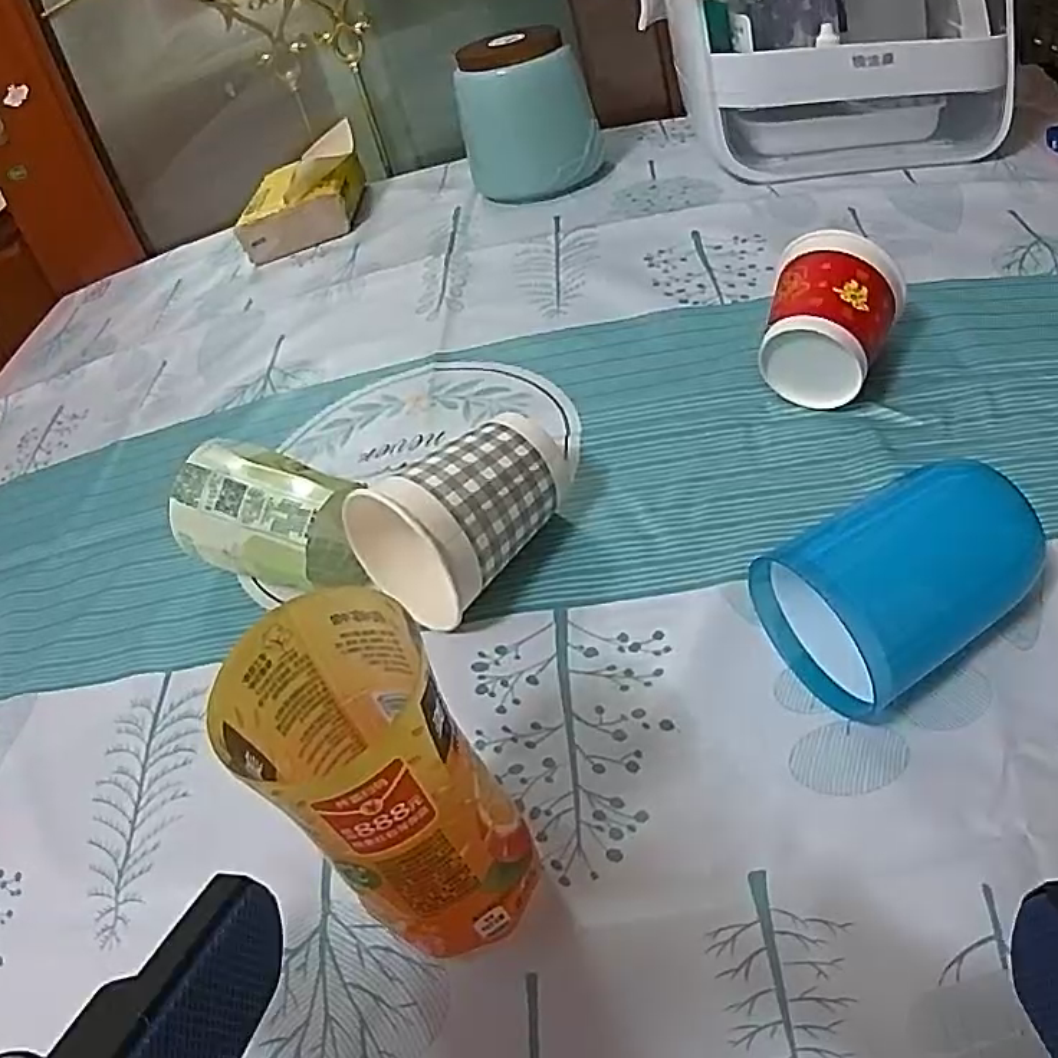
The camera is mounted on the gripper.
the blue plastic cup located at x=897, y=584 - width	6.8 cm
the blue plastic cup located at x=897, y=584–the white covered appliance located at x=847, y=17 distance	50.2 cm
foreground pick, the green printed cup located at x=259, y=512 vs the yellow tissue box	the green printed cup
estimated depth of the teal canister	60.8 cm
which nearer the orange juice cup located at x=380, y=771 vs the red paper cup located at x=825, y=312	the orange juice cup
